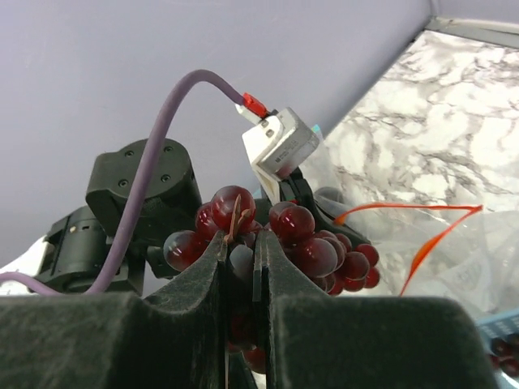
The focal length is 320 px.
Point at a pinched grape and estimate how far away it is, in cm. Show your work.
Position in the image: (184, 246)
Edges: (168, 262), (196, 234)
Apparent size = √((196 - 168)² + (262 - 234)²) = 40 px
Real size ≈ 1.9 cm
Depth = focal length × real size / apparent size = 320 × 1.9 / 40 = 15.2 cm
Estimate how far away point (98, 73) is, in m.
0.520
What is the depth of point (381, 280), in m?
0.496
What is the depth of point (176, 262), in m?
0.149
